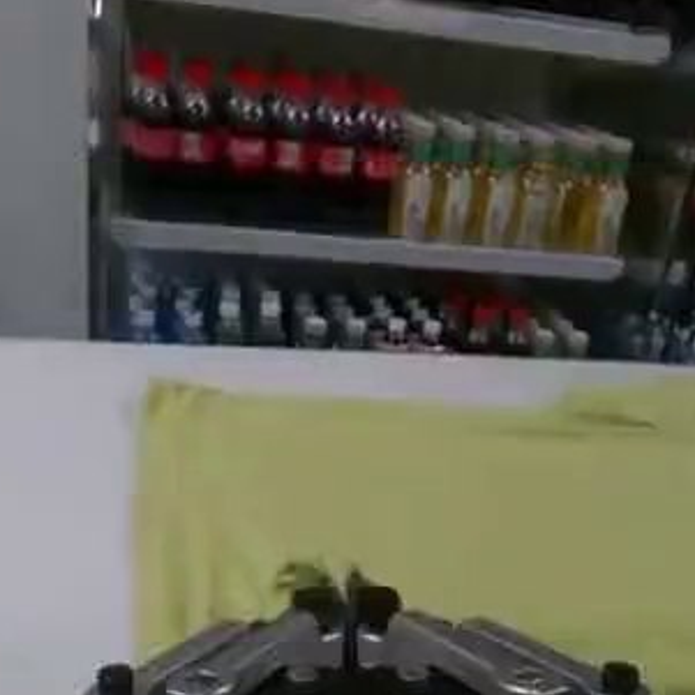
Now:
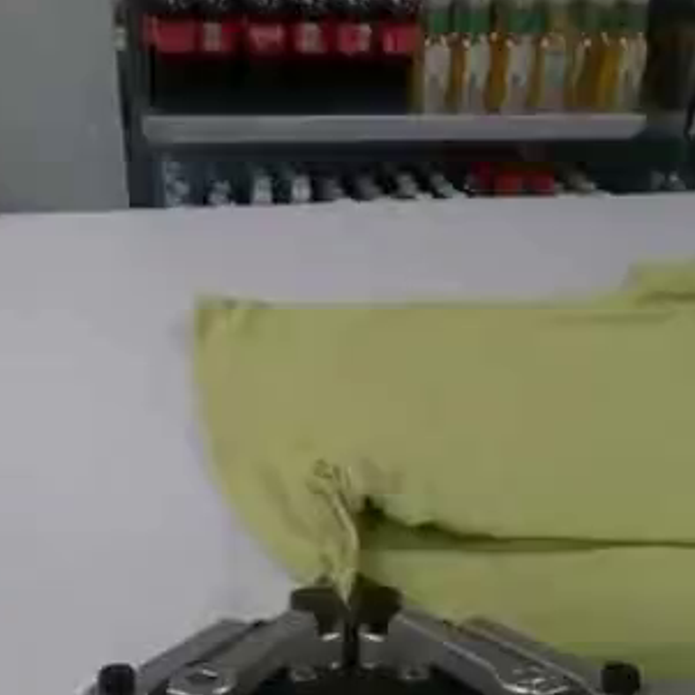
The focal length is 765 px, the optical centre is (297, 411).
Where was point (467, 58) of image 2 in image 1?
[448, 189]
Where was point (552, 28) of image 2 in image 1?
[535, 168]
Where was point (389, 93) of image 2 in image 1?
[367, 216]
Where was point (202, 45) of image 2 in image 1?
[180, 153]
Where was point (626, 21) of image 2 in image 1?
[608, 169]
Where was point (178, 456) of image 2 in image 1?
out of view
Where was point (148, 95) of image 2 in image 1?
[119, 199]
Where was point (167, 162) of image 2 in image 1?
[134, 263]
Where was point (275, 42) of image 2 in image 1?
[256, 157]
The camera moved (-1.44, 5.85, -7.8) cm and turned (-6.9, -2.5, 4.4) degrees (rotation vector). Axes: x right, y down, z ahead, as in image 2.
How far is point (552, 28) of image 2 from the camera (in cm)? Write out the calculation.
Match in image 1: (535, 168)
Lens distortion: small
Corrected for the turn = (535, 168) rotated by (6.9, 2.5, -4.4) degrees = (561, 37)
Disparity in x = 561 - 552 = 9 px, too small to triangulate
Depth by eye ≈ 129.5 cm
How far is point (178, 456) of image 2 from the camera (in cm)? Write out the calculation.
Match in image 1: out of view, so can't triangulate
Depth by eye ≈ 32.0 cm
